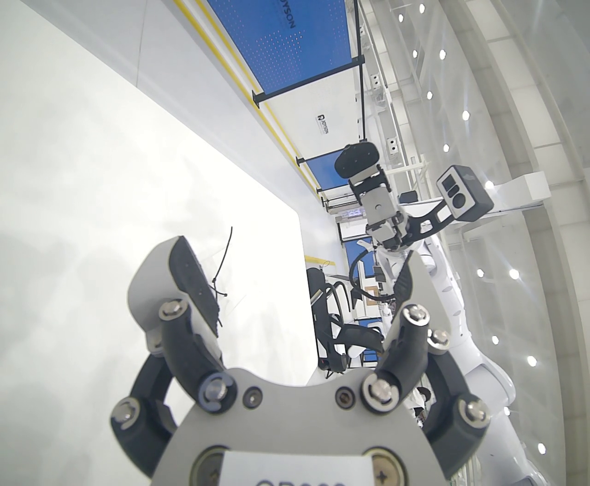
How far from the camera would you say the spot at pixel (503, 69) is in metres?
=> 3.40 metres
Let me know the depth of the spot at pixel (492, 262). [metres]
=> 4.58 metres
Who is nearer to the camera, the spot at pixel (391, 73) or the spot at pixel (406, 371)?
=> the spot at pixel (406, 371)
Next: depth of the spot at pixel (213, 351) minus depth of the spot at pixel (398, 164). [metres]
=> -5.13 metres
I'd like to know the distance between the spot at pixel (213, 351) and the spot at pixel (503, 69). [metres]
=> 5.75 metres
